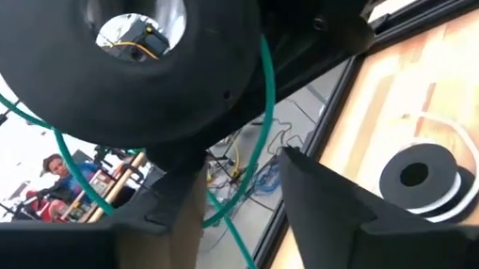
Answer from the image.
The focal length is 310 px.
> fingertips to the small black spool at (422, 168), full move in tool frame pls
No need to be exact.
Using the gripper's own axes, the move from the fingertips to the small black spool at (422, 168) is 172 millimeters to the right, 87 millimeters down and 141 millimeters forward.
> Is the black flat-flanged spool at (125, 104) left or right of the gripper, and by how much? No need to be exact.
Roughly 33 millimeters to the left for the black flat-flanged spool at (125, 104).
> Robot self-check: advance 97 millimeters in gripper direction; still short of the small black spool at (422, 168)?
yes
